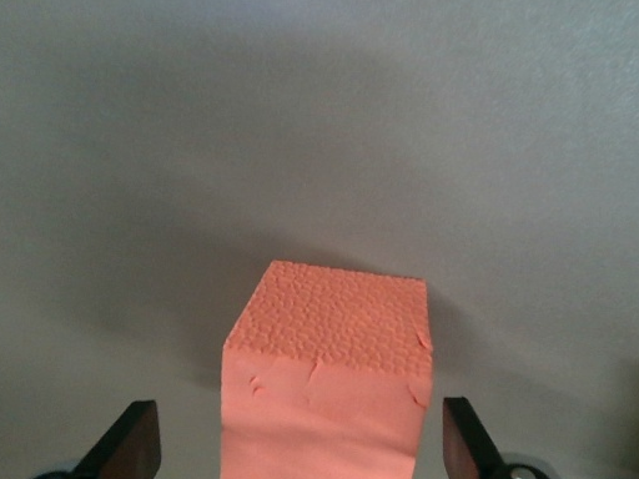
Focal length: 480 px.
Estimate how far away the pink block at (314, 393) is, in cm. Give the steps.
Real span ~ 5.5 cm
Edges: (223, 381), (426, 408)
Span in pixels = sqrt((426 - 223)**2 + (408 - 381)**2) = 205 px
Depth = focal length * real span / span in pixels = 480 * 5.5 / 205 = 12.9 cm
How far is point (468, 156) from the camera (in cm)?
16.3
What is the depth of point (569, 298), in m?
0.17
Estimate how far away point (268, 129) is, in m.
0.17
